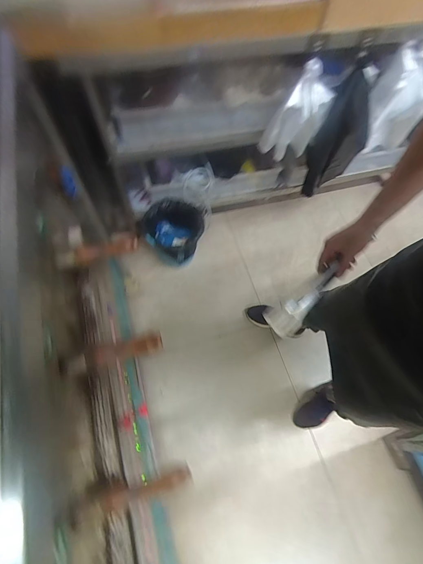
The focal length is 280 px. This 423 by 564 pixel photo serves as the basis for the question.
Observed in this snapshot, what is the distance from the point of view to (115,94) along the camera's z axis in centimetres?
81.4

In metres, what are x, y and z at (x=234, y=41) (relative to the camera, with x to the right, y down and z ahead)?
(0.057, -0.591, 0.688)

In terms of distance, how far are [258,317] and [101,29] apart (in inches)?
41.54

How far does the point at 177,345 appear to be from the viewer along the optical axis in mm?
1121

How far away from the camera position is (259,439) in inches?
40.20

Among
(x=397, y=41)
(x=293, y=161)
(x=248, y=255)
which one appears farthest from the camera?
(x=248, y=255)

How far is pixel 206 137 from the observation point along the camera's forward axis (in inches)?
37.47

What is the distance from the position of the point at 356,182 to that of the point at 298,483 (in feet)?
4.518

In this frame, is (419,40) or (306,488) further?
(306,488)

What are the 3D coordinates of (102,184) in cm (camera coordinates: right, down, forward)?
(-40.6, -36.2, 104.4)

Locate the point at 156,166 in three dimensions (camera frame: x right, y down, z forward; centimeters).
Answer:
(-21.6, -45.5, 110.3)

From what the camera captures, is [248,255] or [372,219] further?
[248,255]

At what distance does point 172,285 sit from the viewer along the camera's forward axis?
3.891ft

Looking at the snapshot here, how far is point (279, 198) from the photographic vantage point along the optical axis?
1420 millimetres

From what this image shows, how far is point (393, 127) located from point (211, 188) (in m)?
0.688

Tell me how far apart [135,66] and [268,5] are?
345mm

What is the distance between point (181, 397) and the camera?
1059mm

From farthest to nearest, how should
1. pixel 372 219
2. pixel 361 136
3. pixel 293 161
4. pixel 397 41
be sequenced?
1. pixel 293 161
2. pixel 361 136
3. pixel 397 41
4. pixel 372 219

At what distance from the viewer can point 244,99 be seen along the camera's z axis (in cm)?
86.6

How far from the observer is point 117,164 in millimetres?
971

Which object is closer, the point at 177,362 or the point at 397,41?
the point at 397,41

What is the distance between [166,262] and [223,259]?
25.8 centimetres

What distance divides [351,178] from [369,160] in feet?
0.433
